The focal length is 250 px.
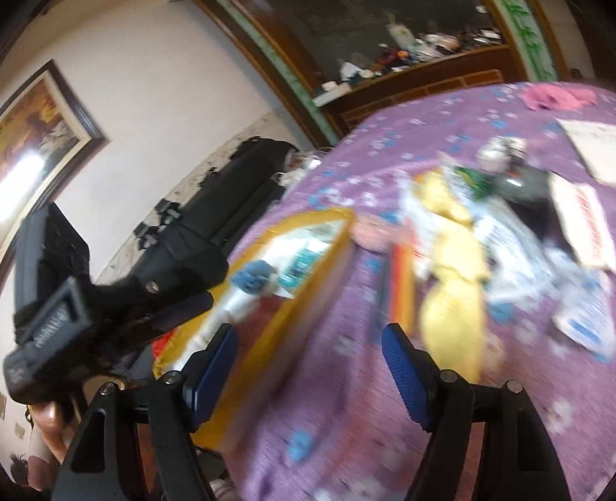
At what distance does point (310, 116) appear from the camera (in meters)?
1.651

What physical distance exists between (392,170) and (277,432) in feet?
1.151

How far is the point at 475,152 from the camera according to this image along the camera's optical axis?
27.9 centimetres

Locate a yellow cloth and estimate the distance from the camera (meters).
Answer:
(455, 280), 0.151 meters

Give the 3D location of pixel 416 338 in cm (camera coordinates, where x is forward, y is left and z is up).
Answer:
(16.8, -8.4, -6.8)

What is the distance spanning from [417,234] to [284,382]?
6.87 inches

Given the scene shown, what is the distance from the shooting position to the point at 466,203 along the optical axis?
192mm

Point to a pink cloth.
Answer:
(555, 97)

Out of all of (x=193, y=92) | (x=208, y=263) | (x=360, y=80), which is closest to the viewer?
(x=208, y=263)

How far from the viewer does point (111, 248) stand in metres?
1.073

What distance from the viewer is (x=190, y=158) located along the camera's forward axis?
137.2cm

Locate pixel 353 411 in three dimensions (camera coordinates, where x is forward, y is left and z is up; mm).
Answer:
(149, -33, -117)

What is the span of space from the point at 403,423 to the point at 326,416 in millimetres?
58

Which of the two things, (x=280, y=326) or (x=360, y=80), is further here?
(x=360, y=80)

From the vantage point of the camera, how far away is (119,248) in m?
1.105

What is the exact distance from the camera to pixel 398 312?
160 mm

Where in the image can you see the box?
[296, 280]

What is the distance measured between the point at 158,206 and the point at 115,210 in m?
0.283

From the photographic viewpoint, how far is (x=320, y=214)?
1.055 feet

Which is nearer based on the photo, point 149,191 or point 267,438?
point 267,438
